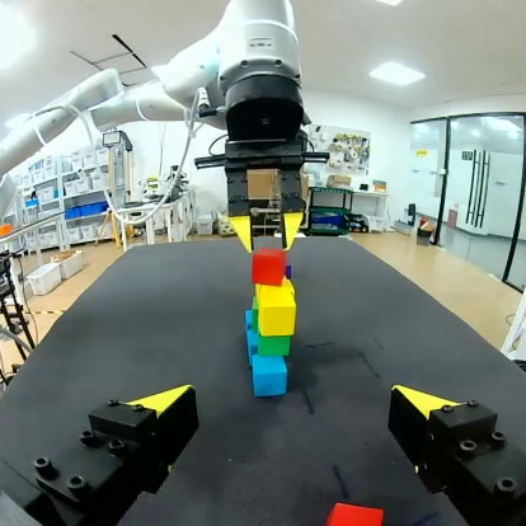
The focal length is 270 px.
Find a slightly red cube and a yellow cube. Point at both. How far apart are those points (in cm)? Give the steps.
Slightly red cube: at (267, 261), depth ≈ 25.0 cm
Yellow cube: at (276, 299), depth ≈ 23.7 cm
Offset in the image plane ≈ 3.7 cm
Depth offset = 25.0 − 23.7 = 1.3 cm
Total distance = √(offset in the image plane² + depth offset²) = √(3.7² + 1.3²) = 3.9 cm
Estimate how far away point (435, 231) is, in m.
4.184
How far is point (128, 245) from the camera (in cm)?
318.6
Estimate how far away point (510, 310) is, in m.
2.071
